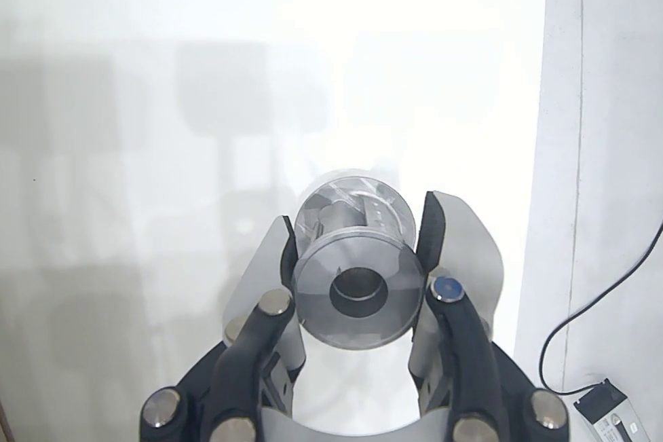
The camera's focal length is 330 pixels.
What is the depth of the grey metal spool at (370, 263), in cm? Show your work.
Real span: about 3.7 cm
Endpoints: (296, 263), (419, 263)
Span in the image = 419 - 296 = 123 px
Depth = focal length * real span / span in the image = 330 * 3.7 / 123 = 9.9 cm
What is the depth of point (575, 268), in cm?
83.1
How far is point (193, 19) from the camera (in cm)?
14.4
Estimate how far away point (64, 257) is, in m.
0.159
